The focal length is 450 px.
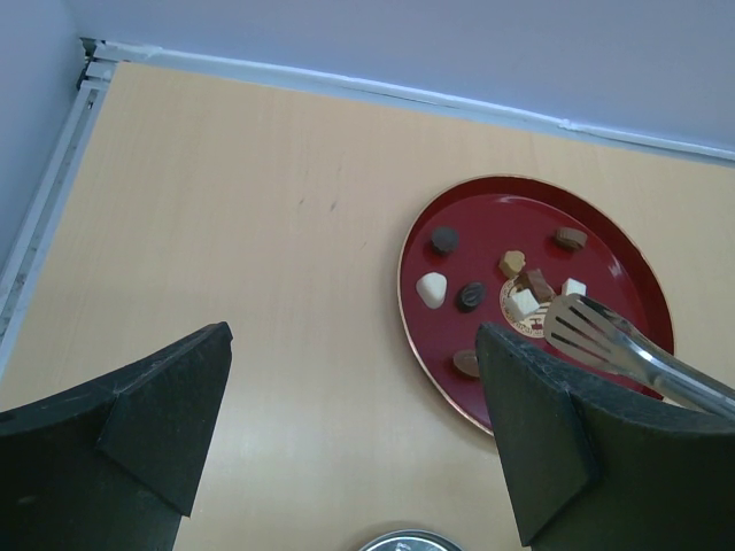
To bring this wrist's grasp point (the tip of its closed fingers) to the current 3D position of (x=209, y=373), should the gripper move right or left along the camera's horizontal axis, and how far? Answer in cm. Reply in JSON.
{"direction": "left", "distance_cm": 4.2}

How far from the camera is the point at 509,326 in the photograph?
1.486 ft

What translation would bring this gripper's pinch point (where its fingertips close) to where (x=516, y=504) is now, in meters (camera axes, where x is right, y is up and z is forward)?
(0.043, -0.041, -0.034)

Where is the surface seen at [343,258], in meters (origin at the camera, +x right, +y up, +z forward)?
(-0.027, 0.023, 0.450)

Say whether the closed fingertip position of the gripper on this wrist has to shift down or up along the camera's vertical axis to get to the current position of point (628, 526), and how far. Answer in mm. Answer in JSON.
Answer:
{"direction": "down", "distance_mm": 21}

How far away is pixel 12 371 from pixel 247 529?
0.732 ft

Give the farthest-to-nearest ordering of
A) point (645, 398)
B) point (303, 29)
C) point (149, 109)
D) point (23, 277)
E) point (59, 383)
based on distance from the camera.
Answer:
point (303, 29) > point (149, 109) > point (23, 277) > point (59, 383) > point (645, 398)

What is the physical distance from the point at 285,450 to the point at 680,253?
515 millimetres

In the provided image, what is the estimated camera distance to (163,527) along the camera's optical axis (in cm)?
10.3

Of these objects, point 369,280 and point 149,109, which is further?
point 149,109

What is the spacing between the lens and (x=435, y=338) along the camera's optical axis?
0.431m

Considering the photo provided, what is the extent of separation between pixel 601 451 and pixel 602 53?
0.604 meters

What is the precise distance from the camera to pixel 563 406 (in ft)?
0.279

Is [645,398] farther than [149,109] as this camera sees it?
No

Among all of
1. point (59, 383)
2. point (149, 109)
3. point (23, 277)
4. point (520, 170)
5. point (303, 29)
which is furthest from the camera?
point (520, 170)

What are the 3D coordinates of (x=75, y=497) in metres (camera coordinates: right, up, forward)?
(-0.049, -0.035, 0.073)

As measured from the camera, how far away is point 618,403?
0.079 m

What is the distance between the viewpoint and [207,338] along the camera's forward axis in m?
0.130

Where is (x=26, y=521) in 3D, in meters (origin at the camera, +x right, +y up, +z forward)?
(-0.050, -0.035, 0.065)

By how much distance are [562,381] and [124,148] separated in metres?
0.488

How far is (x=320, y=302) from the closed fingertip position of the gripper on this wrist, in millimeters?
279

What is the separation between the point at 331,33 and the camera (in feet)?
1.705

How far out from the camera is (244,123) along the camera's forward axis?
0.495 m

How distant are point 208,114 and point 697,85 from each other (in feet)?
2.000

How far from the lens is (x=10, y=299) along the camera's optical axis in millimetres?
386

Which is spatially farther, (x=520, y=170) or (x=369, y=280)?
(x=520, y=170)

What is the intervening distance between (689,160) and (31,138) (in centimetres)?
84.3
